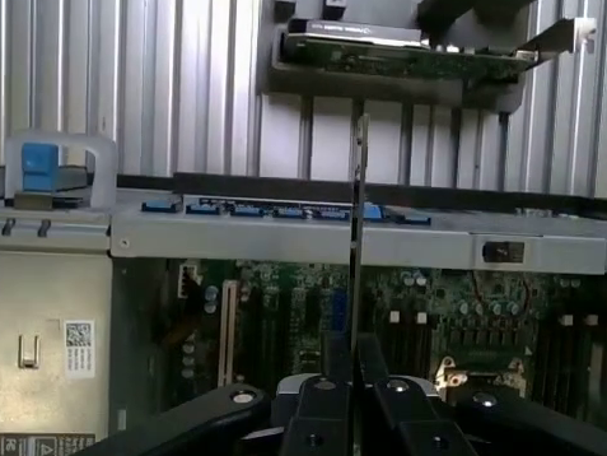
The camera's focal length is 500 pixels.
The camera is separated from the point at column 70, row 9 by 13.9 in.
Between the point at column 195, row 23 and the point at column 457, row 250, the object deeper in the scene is the point at column 195, row 23.
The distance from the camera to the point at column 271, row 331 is 14.8 in.
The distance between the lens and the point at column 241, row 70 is 14.6 in.
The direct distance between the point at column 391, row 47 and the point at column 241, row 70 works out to 4.8 in.
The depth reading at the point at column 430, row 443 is 3.3 in.
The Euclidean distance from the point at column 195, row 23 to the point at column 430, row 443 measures 13.8 in.
